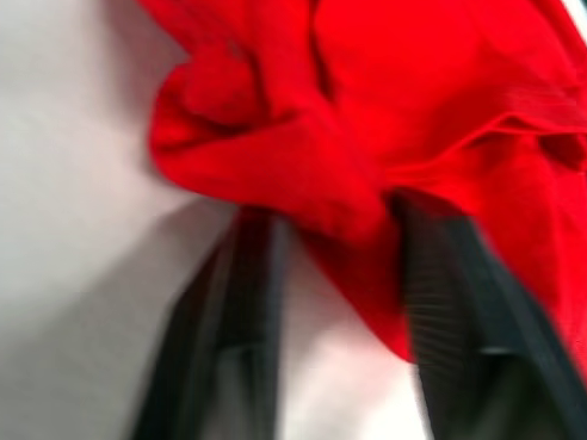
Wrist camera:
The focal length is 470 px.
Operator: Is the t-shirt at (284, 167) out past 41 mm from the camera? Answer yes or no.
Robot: yes
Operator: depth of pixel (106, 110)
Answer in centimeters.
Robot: 8.4 cm
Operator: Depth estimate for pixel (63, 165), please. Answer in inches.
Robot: 3.1 in
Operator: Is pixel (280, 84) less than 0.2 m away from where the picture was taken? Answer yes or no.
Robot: yes
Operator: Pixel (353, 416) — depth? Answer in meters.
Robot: 0.101 m
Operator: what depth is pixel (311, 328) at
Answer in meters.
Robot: 0.098 m
